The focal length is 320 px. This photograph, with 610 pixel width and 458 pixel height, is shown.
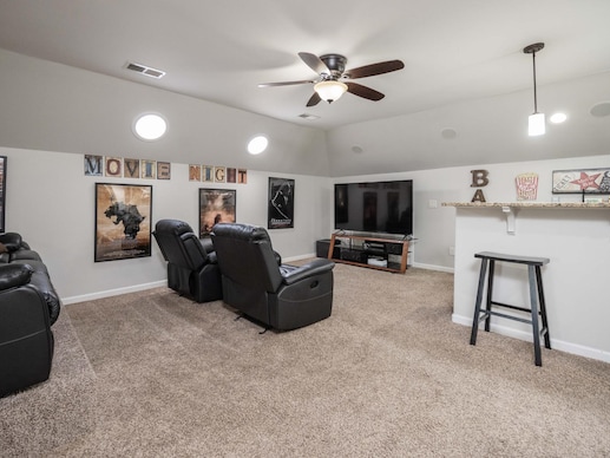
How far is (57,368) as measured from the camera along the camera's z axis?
201 cm

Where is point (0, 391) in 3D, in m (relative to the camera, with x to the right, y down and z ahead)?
(-1.68, 0.89, 1.68)

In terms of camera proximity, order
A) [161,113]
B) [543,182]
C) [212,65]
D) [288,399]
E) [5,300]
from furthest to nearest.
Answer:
[543,182]
[161,113]
[212,65]
[288,399]
[5,300]

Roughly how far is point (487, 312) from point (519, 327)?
454mm

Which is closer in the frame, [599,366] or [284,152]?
[599,366]

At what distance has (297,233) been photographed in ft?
22.9

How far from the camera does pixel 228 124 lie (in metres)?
4.79

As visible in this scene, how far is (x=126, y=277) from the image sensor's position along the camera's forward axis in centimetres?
440

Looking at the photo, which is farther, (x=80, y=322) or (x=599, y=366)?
(x=80, y=322)

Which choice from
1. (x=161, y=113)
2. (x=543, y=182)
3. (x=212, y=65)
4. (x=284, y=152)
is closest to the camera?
(x=212, y=65)

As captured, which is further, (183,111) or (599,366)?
(183,111)

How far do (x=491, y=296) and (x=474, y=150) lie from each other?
308cm

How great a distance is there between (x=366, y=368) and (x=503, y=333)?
1.54 m

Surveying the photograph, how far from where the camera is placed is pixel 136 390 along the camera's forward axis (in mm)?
2074

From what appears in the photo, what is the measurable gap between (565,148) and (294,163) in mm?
4308

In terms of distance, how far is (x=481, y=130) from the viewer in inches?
192

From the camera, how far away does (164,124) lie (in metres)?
4.32

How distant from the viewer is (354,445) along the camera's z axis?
165cm

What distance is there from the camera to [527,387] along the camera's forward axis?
7.27ft

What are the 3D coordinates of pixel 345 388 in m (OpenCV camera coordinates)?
(0.26, 1.08, 2.15)

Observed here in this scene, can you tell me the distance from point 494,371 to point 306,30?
303 centimetres

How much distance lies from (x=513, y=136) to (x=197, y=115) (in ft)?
15.1

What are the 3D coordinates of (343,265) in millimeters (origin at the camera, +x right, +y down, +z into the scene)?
(783, 739, 6558)
